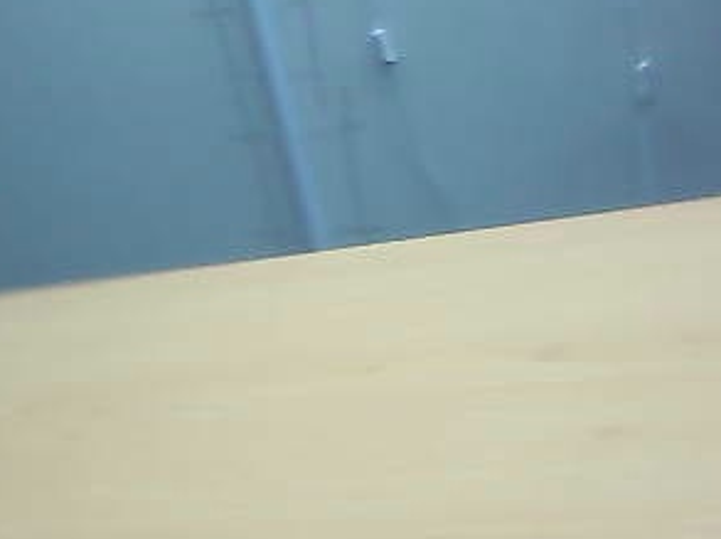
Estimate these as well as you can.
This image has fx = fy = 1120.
the spot at pixel (52, 331) vs the spot at pixel (658, 97), which is further away
Answer:
The spot at pixel (658, 97).
Depth reading at the spot at pixel (434, 227)?
Answer:
2.13 m.
Which sits closer to the camera, the spot at pixel (645, 269) or the spot at pixel (77, 237), in this frame?
Answer:
The spot at pixel (645, 269).
How far from the camera would you say the spot at pixel (239, 173) is?
Answer:
2.16 m.
